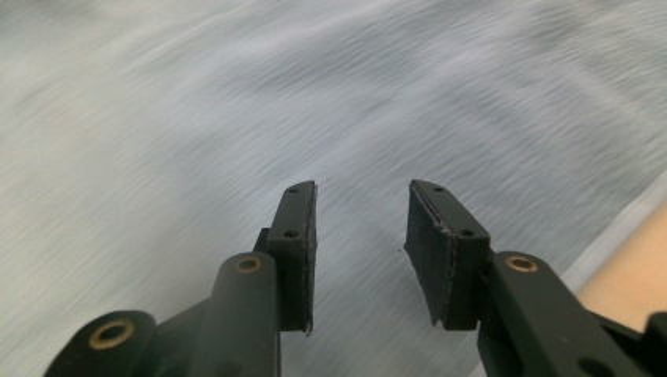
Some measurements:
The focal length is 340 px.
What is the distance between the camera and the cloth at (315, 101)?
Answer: Roughly 20 cm
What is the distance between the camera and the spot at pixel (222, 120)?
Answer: Roughly 20 cm
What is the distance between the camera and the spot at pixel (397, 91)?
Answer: Roughly 19 cm
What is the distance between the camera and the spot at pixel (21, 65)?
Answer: Roughly 24 cm
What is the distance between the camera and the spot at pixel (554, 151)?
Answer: Roughly 16 cm
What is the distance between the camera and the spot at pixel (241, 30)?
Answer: Roughly 23 cm
